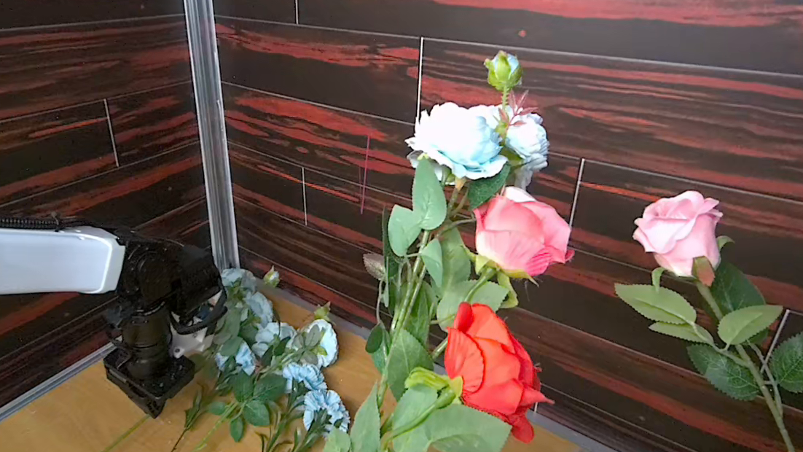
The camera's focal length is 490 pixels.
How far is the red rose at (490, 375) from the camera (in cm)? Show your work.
Real span ≈ 4.9 cm
Edges: (462, 399), (524, 349)
Span in pixels = √((524 - 462)² + (399 - 349)²) = 80 px
Depth = focal length × real span / span in pixels = 490 × 4.9 / 80 = 30.0 cm
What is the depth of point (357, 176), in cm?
80.4
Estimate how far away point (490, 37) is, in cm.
60.2
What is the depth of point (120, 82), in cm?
83.1
